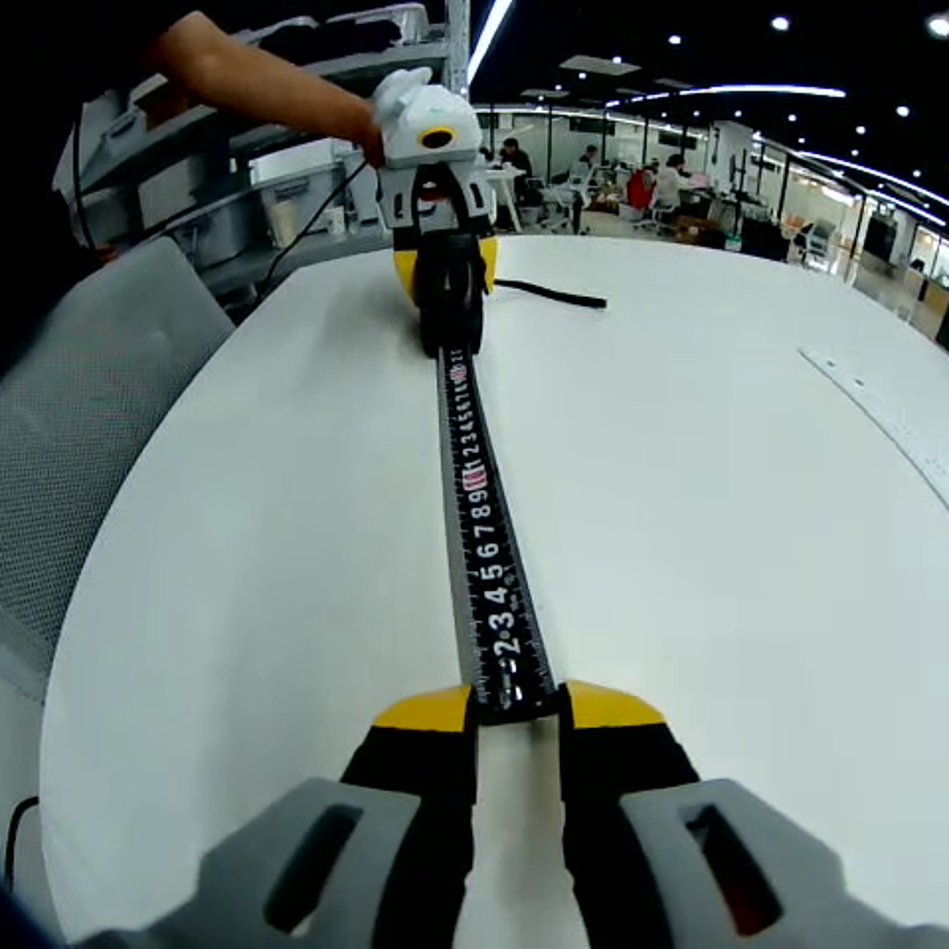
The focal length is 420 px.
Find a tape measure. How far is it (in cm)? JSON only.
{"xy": [513, 683], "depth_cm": 12.0}
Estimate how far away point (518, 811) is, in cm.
9.8
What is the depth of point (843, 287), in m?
0.629
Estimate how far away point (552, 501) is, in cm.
18.6
